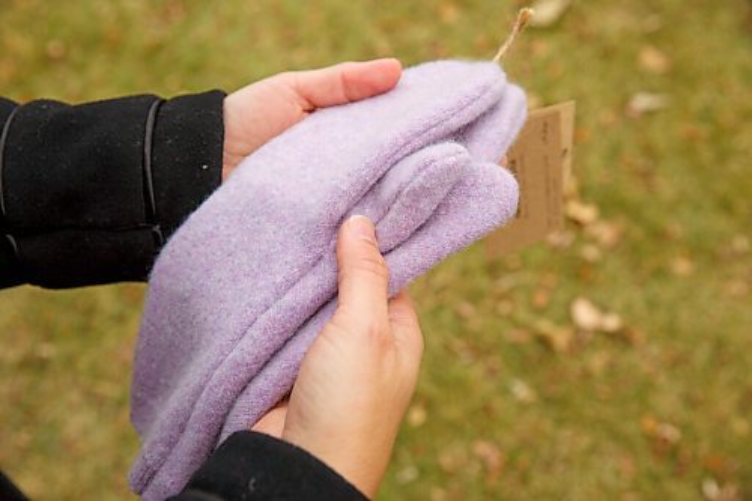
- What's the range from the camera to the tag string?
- approx. 24.0 in
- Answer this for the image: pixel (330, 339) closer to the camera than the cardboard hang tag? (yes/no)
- yes
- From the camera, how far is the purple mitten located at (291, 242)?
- approx. 22.9 in
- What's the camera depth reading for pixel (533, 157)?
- approx. 25.5 in
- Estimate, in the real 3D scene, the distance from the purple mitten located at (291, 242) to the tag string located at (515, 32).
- approx. 6.1 in
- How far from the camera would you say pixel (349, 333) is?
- approx. 21.5 in
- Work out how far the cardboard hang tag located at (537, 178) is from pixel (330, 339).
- approx. 6.7 in
